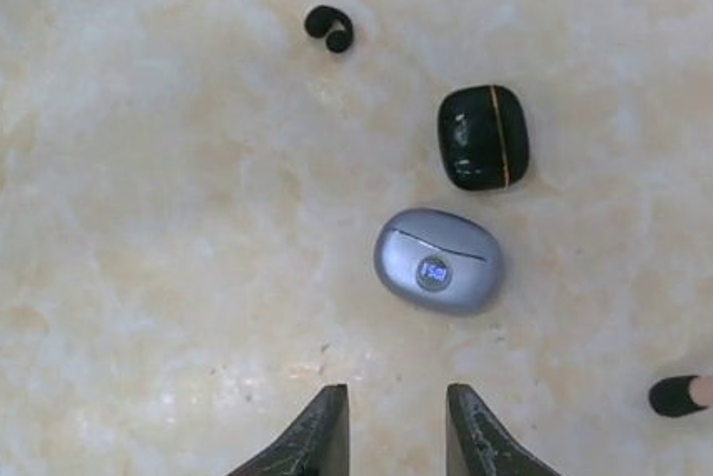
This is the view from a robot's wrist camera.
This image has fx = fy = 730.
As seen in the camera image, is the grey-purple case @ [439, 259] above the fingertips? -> Yes.
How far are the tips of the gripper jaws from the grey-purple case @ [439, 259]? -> It's 20.1 centimetres.
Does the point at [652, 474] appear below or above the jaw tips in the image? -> In the image, the point at [652, 474] is below the jaw tips.
